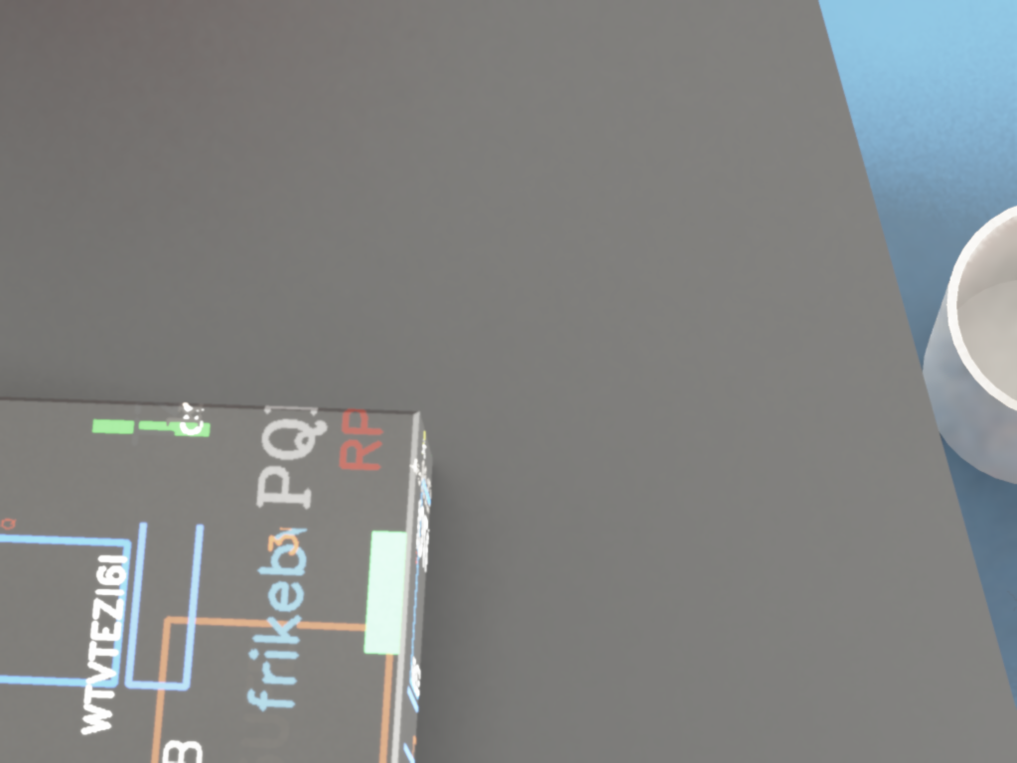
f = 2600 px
**Question:** What depth does the camera see the point at column 818, row 722 at?
**Answer:** Roughly 40.3 cm.

**Question:** is the point at column 507, row 12 further away than 59 cm from cam
(Y/N)
**Answer:** N.

**Question:** Which is further into the scene, the point at column 992, row 271 or the point at column 367, row 193?
**Answer:** The point at column 992, row 271.

**Question:** Which one is more distant from the lens: the point at column 11, row 420 or the point at column 998, row 176?
**Answer:** The point at column 998, row 176.

**Question:** Let me know whether the point at column 560, row 212 is farther from the camera than 70 cm. (Y/N)
**Answer:** N.

**Question:** Give an estimate of the distance between the point at column 11, row 420 and the point at column 992, row 271.
**Answer:** Roughly 58.3 cm.

**Question:** Estimate the real-world distance between the point at column 507, row 12 and the point at column 818, row 722.
**Answer:** Roughly 13.1 cm.

**Question:** What is the distance between the point at column 367, row 193 and the point at column 998, row 176, measured point to point?
**Answer:** Roughly 56.2 cm.

